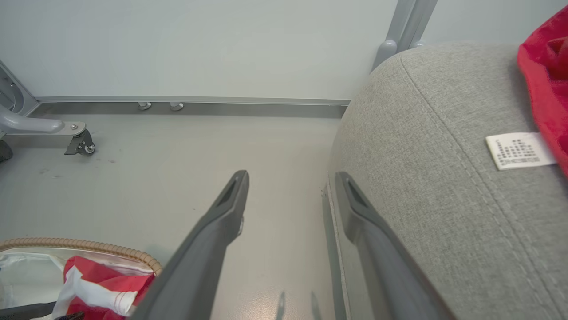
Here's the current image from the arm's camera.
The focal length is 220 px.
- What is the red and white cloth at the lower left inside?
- A rimmed basket
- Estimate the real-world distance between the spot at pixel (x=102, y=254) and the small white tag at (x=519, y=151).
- 16.5 inches.
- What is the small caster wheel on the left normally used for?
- Letting furniture or equipment roll
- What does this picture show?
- A two-fingered gripper points down at a grey floor between a grey fabric-covered piece of furniture and a basket with red and white cloth in it, with a pale panel behind.
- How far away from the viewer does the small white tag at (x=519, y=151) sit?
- 5.0 inches.
